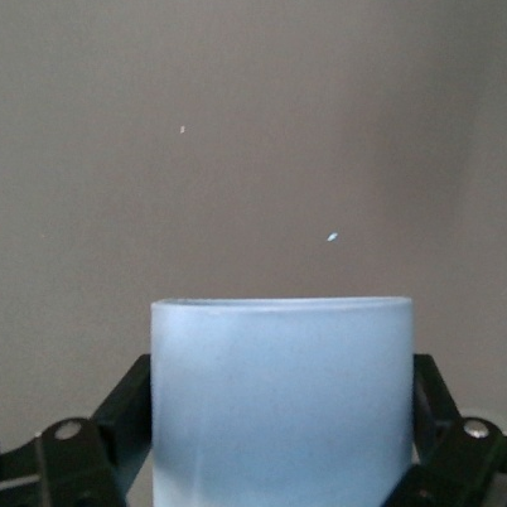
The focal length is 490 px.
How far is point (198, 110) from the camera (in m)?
0.404
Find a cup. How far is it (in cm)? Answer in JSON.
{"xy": [281, 396], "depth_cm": 11.2}
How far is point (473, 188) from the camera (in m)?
0.432
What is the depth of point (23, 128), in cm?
39.0
